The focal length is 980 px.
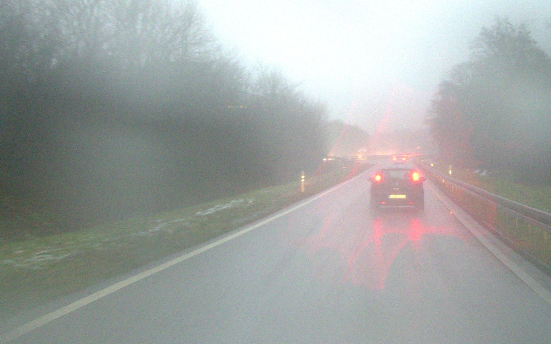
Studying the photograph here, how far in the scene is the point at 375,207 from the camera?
1165 inches

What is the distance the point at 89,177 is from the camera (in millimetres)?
35564

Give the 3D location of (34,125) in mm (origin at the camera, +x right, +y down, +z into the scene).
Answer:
(-7498, -1338, 30784)

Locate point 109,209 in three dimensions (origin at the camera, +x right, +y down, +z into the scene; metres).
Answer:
(-5.36, 1.34, 32.03)

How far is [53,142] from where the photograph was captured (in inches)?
1169

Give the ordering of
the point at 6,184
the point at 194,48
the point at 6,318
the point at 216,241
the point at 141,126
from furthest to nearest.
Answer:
the point at 194,48 > the point at 141,126 > the point at 6,184 > the point at 216,241 > the point at 6,318

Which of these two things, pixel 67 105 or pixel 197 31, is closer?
pixel 67 105

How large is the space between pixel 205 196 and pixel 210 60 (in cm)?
645

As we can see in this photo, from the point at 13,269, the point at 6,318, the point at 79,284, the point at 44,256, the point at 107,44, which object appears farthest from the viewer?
the point at 107,44

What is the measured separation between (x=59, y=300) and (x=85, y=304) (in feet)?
2.49

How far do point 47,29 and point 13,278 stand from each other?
1642 centimetres

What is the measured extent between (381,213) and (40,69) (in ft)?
37.7

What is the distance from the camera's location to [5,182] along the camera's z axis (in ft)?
89.4

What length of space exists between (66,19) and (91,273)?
16.4 metres

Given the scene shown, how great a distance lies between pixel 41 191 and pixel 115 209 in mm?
3951

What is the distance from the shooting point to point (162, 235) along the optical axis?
23052mm

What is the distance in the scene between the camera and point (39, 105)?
28.5 metres

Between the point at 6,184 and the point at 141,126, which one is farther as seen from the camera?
the point at 141,126

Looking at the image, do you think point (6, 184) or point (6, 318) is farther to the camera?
point (6, 184)

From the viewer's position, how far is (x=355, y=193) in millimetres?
29841

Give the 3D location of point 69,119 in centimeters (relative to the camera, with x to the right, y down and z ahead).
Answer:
(-643, -155, 3104)

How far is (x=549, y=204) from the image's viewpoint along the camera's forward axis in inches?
1011

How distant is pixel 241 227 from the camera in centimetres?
2462
